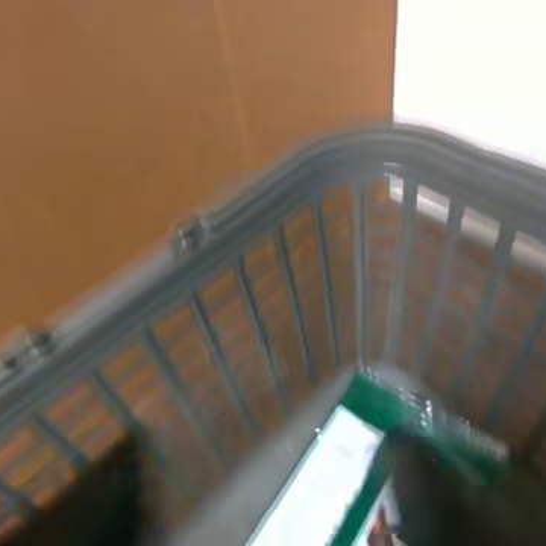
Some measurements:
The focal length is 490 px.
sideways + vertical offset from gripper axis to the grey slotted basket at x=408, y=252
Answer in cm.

right: 10.9 / down: 7.9

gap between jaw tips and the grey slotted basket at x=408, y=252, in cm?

30.5

